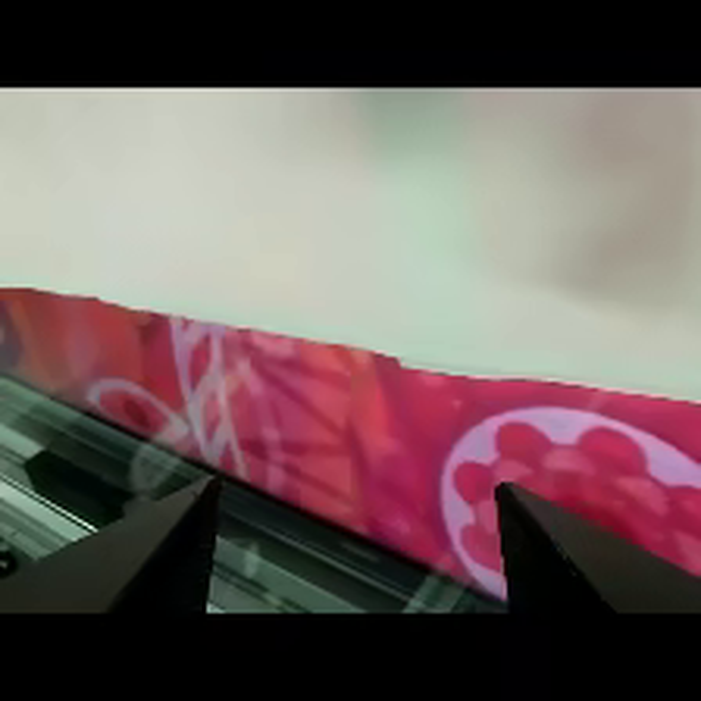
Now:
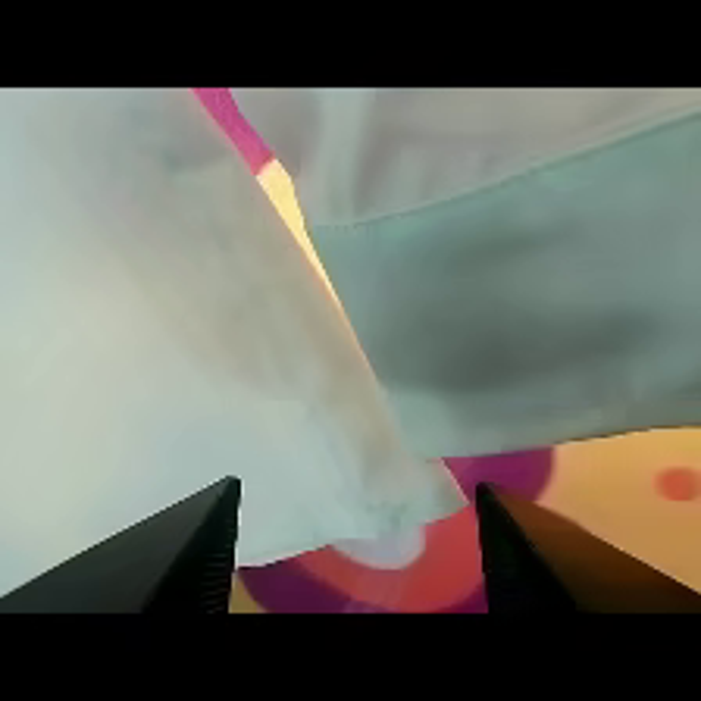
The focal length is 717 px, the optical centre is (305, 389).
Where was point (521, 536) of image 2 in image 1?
on the gripper
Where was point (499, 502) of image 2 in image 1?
on the gripper
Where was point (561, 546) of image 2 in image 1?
on the gripper
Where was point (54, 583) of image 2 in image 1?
on the gripper
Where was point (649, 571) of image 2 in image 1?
on the gripper
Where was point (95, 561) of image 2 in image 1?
on the gripper
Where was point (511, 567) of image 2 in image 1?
on the gripper
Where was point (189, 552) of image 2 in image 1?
on the gripper
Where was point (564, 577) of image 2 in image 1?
on the gripper
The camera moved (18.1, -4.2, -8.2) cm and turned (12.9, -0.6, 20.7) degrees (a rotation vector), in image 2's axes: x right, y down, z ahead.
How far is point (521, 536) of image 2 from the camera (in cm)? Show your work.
Match in image 1: it moves with the camera, so can't triangulate
Depth by eye ≈ 13.5 cm
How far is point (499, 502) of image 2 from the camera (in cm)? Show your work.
Match in image 1: it moves with the camera, so can't triangulate
Depth by eye ≈ 15.0 cm
